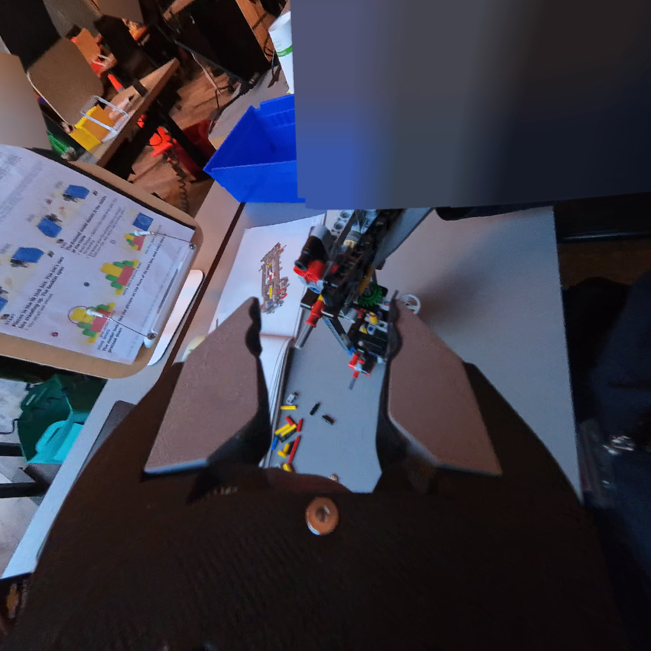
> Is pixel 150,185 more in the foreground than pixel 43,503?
no
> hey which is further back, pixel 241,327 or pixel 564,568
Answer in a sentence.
Pixel 241,327 is further away.
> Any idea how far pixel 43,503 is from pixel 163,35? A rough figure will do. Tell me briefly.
Roughly 547 cm in a straight line.
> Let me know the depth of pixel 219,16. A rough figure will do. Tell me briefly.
245 cm or so.
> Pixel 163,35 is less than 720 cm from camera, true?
yes
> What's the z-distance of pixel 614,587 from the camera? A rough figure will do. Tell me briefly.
24 cm or so.
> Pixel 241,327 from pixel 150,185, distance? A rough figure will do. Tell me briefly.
roughly 363 cm
